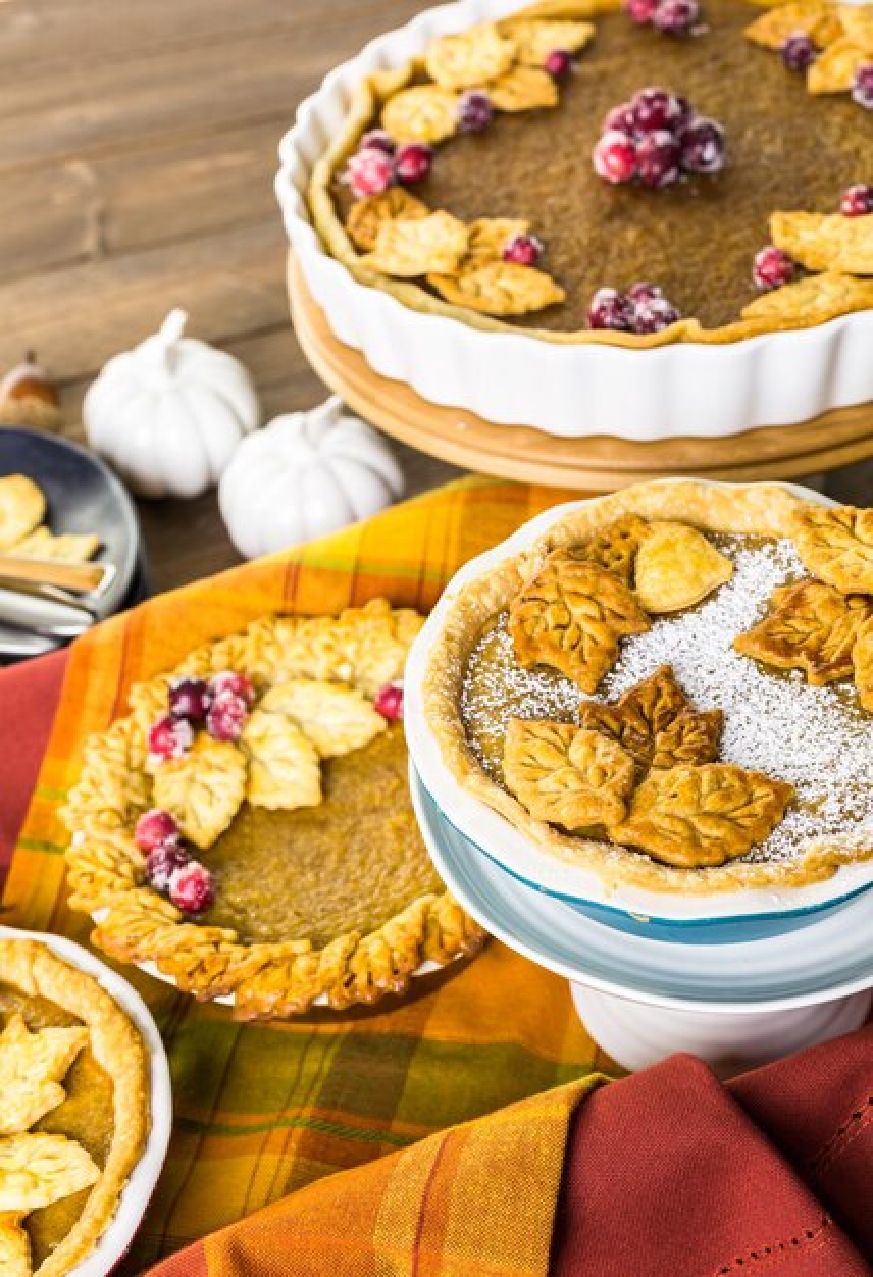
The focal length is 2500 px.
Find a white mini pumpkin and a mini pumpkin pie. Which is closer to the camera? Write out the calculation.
White mini pumpkin: pixel (170, 413), depth ~ 101.4 cm
Mini pumpkin pie: pixel (266, 821), depth ~ 83.8 cm
Compare the depths: 83.8 < 101.4
Closer to the camera: mini pumpkin pie
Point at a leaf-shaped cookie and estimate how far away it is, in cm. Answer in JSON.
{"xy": [702, 812], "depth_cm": 68.8}
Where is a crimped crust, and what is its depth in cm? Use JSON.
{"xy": [219, 947], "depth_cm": 78.6}
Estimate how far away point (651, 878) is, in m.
0.674
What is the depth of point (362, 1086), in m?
0.784
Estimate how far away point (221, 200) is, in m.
1.210
